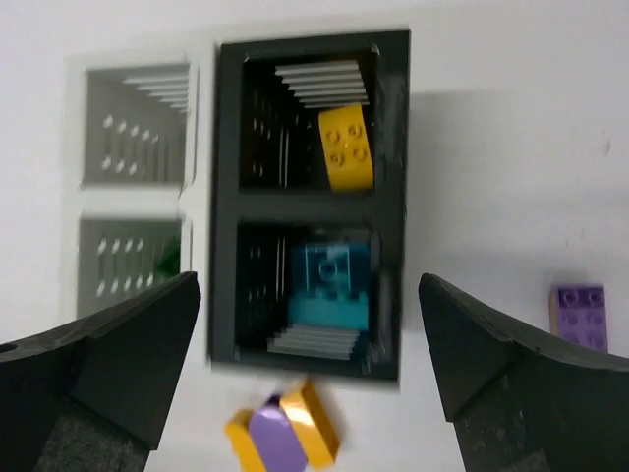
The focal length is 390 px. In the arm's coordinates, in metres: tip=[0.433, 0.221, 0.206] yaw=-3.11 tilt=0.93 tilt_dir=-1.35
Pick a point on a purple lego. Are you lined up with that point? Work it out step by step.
Purple lego: pixel (577, 305)
Going straight down, the gripper lands at: (357, 267)
Offset right in the picture ~ 0.154 m
Offset up in the picture ~ -0.027 m
Picture right, in the arm's axes = (cos(yaw), sin(yaw)) = (cos(-3.11), sin(-3.11)) = (-1.000, -0.032)
Picture up, in the arm's axes = (-sin(yaw), cos(yaw)) = (0.032, -1.000)
Move = offset right * picture right + offset up * picture up = 0.154 * (-1.000, -0.032) + (-0.027) * (0.032, -1.000) = (-0.155, 0.022) m
Target = tip + move = (0.433, 0.221) + (-0.155, 0.022) = (0.278, 0.243) m
Distance to move = sqrt((-0.155)**2 + 0.022**2) = 0.157 m
Lined up (within 0.02 m)? 0.157 >= 0.02, so no
